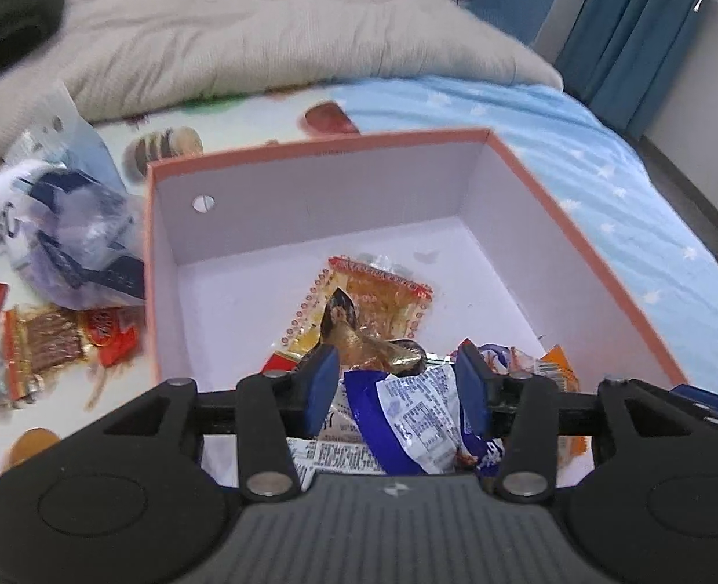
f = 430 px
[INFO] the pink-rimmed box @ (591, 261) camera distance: 29.0 centimeters.
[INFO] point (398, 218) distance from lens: 42.4 centimeters.
